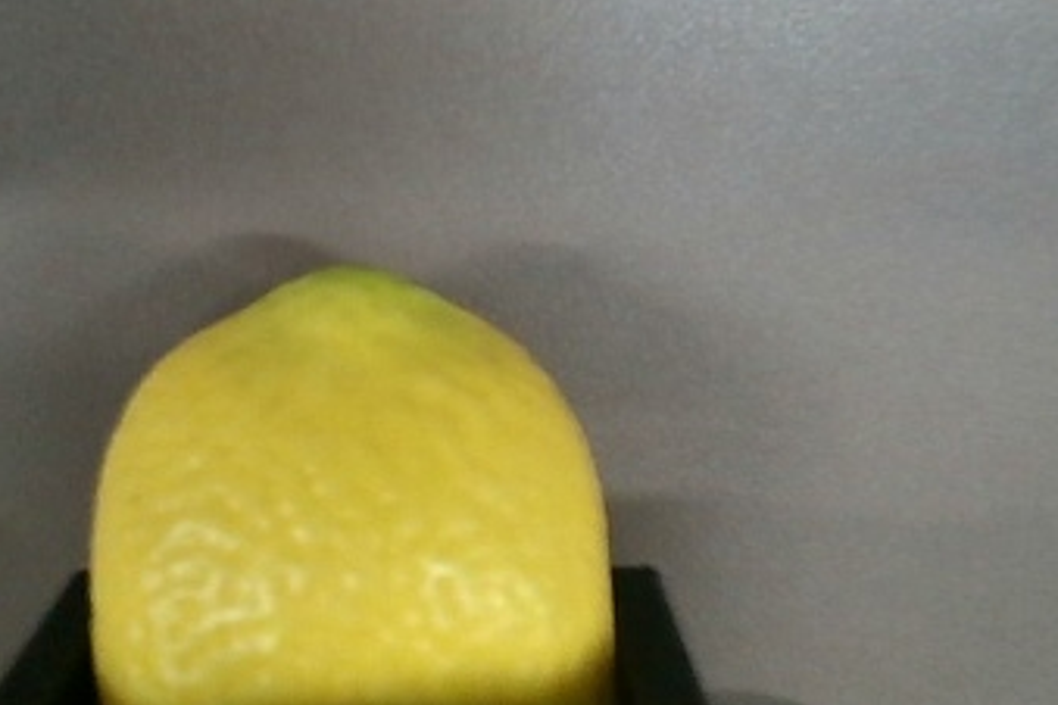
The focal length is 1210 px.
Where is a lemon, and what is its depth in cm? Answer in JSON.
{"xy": [354, 600], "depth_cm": 11.6}
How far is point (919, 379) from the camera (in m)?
0.164
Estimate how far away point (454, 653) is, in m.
0.117
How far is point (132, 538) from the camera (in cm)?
12.4
